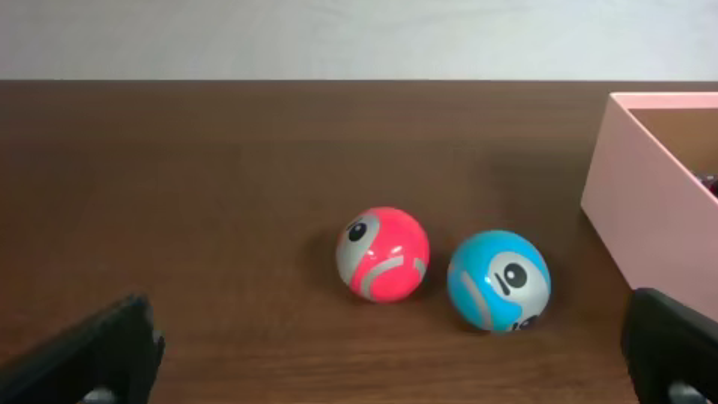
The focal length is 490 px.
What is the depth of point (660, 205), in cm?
29.7
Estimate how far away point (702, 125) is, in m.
0.364
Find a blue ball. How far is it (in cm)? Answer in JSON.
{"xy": [500, 279], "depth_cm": 26.7}
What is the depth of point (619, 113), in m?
0.340
